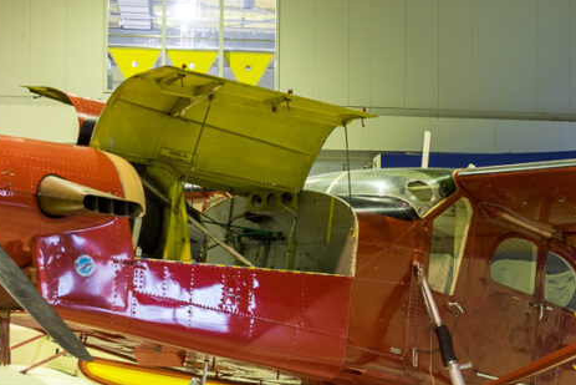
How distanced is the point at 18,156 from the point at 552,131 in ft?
47.5

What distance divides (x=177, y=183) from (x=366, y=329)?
4.41 feet

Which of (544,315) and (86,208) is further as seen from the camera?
(544,315)

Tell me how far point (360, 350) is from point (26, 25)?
13648 millimetres

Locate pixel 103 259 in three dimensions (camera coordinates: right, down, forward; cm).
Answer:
(-88, 33, 448)

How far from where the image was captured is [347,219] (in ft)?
19.0

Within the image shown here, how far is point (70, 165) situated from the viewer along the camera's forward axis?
4.43m

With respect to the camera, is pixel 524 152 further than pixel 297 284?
Yes

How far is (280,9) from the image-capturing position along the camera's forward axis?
1736 cm

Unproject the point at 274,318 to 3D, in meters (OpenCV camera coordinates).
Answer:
(-0.07, 0.67, 4.90)

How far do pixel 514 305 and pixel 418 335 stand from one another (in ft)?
3.77

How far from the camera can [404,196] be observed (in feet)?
18.6

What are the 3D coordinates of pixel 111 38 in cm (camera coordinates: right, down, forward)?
(-317, -277, 1724)

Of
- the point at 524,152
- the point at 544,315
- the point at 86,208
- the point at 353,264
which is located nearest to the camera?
the point at 86,208

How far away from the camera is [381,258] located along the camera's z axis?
5.35 metres

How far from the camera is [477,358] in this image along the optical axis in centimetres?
595

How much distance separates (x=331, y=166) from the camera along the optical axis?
16982mm

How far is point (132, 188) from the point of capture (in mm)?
4584

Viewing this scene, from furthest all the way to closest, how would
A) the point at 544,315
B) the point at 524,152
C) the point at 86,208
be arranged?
the point at 524,152, the point at 544,315, the point at 86,208

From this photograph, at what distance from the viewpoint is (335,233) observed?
19.2 ft

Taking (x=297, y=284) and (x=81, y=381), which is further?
(x=81, y=381)

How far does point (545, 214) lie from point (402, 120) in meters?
10.9

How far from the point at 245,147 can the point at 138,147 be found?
626mm
